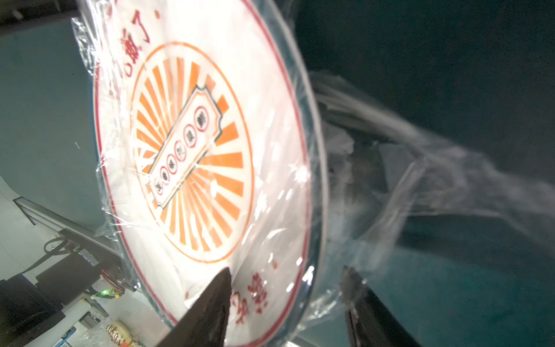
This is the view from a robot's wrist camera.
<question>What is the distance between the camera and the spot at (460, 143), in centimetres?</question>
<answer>7.2</answer>
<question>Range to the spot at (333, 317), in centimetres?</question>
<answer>15.0</answer>
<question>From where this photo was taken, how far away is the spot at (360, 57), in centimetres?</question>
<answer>7.3</answer>
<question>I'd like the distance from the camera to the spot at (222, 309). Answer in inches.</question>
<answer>3.3</answer>
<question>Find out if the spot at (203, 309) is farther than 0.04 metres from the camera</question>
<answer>Yes</answer>
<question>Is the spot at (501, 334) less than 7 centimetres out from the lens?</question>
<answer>No</answer>
